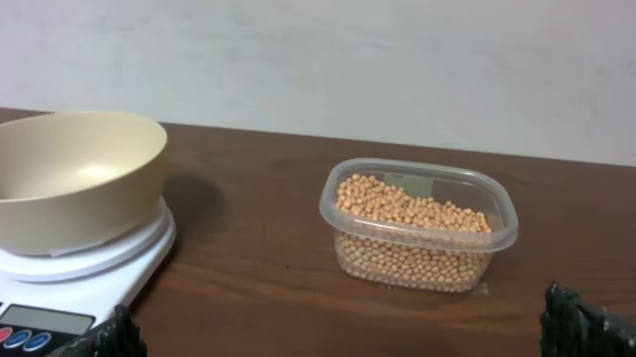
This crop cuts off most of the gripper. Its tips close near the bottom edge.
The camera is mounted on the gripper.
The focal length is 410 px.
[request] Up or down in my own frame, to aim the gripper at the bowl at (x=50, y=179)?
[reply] Down.
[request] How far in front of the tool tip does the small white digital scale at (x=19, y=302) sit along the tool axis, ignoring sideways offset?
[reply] 15.5 centimetres forward.
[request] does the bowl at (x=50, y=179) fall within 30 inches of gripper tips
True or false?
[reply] True
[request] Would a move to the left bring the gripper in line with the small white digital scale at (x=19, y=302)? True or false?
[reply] True
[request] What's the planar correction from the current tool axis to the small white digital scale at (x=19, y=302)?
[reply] 22.3 centimetres left, then 11.8 centimetres down.
